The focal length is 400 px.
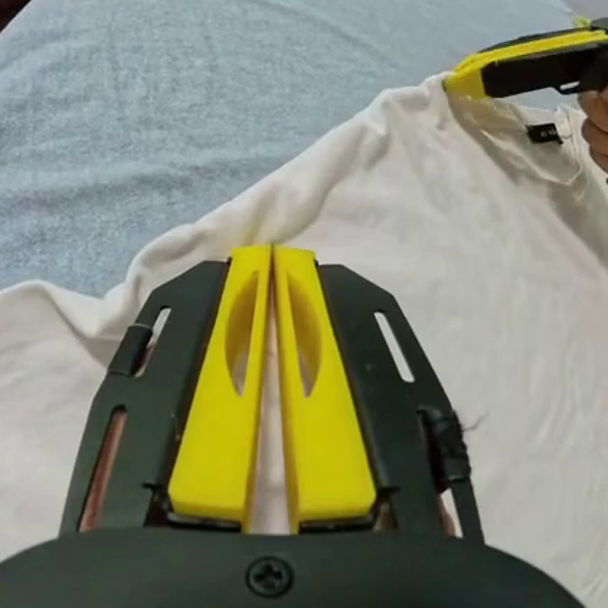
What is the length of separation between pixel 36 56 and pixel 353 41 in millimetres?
267

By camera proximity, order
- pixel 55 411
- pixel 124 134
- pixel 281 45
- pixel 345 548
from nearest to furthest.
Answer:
pixel 345 548 → pixel 55 411 → pixel 124 134 → pixel 281 45

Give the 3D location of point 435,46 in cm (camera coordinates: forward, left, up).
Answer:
(37.7, -15.0, 27.6)

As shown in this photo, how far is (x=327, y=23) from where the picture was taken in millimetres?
315

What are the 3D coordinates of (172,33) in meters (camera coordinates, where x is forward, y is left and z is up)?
(0.243, 0.094, 0.195)

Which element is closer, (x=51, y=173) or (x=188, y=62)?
(x=51, y=173)

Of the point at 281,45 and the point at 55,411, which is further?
the point at 281,45

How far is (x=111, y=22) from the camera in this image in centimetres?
22.6

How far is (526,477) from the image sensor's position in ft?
0.82

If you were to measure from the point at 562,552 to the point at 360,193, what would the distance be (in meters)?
0.31

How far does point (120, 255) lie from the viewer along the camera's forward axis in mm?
189

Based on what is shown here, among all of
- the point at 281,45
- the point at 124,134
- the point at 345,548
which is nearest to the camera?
the point at 345,548

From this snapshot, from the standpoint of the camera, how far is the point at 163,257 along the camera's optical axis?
0.18 m

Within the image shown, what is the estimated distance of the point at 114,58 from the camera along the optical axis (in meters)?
0.22

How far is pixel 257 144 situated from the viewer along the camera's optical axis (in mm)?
242

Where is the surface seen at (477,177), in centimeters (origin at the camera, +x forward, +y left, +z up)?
(31.6, -14.8, 10.3)

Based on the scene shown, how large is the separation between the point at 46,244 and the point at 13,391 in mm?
74

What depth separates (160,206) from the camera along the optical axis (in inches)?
8.07

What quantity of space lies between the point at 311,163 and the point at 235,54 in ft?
0.37

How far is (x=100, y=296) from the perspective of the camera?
18.0 cm

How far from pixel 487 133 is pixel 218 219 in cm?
29.2

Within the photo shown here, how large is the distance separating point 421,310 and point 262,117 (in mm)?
163

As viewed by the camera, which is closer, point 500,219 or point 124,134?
point 124,134
